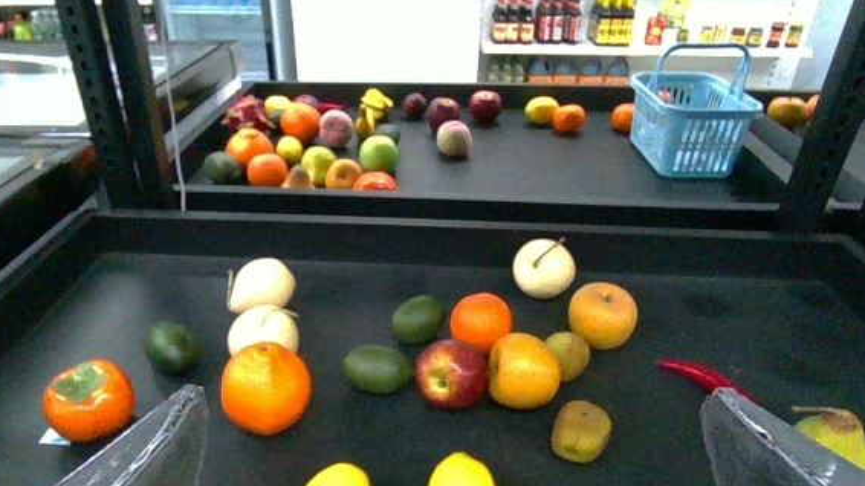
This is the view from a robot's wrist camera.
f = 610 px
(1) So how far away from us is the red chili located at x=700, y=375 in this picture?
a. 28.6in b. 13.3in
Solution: a.
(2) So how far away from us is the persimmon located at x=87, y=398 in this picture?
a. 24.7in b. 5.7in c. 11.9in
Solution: a.
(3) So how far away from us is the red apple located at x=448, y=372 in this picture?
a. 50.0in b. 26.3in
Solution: b.
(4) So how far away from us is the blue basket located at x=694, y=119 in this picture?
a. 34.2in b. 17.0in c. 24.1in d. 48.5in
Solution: d.
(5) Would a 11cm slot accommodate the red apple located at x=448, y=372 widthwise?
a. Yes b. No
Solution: a.
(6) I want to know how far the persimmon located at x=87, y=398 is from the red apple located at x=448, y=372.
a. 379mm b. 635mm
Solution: a.
